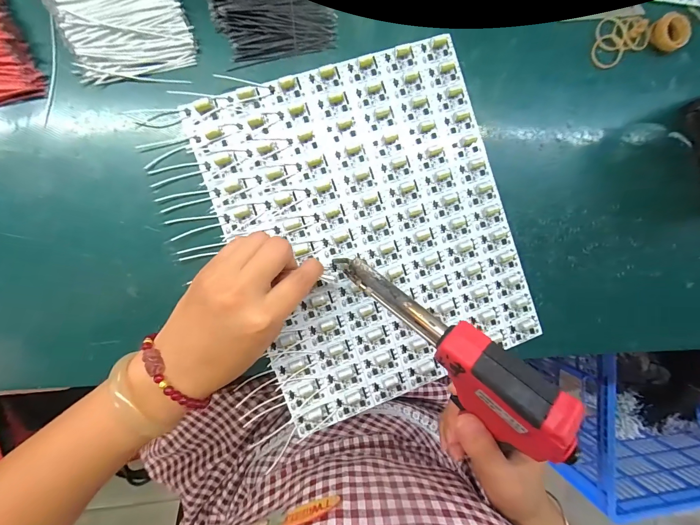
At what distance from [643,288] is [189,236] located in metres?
0.44

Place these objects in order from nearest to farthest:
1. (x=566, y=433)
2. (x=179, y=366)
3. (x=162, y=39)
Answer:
(x=566, y=433)
(x=179, y=366)
(x=162, y=39)

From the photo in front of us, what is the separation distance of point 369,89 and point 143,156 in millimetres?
195

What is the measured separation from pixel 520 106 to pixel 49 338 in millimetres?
455

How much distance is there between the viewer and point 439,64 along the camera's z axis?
0.29 meters

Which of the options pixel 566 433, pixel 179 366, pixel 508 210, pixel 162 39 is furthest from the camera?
pixel 508 210

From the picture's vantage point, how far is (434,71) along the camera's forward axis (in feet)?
0.95

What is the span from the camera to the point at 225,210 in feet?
0.88

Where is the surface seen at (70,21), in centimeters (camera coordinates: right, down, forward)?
(-20.2, -17.4, 23.3)

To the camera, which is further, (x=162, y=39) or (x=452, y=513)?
(x=162, y=39)

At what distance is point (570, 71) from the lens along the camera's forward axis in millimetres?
307

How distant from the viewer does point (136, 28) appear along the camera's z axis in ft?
0.80

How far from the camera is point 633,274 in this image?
328mm

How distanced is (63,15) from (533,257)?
0.42m

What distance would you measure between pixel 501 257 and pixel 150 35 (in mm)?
345

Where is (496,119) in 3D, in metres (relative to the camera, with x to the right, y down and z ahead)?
(0.139, -0.135, 0.305)

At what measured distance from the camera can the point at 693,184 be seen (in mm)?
334

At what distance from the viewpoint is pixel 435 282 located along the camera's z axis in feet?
0.94

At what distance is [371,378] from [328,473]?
80 millimetres

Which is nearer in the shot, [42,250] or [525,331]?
[42,250]

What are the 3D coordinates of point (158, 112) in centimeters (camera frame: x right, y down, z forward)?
(-15.4, -12.1, 26.1)

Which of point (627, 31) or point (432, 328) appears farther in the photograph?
point (627, 31)

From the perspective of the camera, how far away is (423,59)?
288mm
